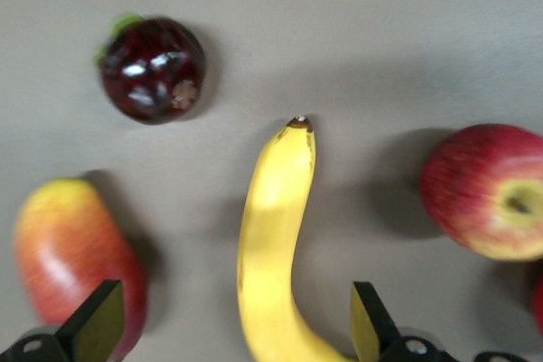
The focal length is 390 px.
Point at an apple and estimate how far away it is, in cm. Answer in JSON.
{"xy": [501, 191], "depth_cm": 18.9}
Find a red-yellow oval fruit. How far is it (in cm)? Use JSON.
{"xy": [75, 256], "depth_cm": 22.1}
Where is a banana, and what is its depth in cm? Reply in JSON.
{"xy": [273, 251], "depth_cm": 22.8}
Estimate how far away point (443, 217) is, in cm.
20.6
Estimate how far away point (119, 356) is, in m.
0.238
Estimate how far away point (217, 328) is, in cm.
27.7
